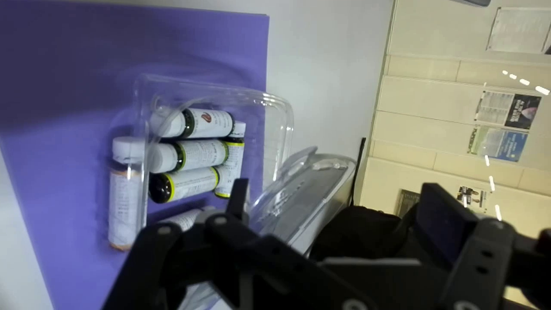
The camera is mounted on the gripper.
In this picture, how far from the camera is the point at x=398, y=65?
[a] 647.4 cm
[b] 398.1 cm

[b]

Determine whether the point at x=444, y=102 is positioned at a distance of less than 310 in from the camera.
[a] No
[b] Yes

[b]

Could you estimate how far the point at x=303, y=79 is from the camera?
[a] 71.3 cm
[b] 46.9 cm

[b]

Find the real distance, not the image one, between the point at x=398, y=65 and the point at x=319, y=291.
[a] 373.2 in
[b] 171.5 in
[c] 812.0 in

[b]

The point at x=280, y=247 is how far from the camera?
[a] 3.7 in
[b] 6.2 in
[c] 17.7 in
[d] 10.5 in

[a]

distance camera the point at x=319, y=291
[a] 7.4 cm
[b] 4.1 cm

[a]

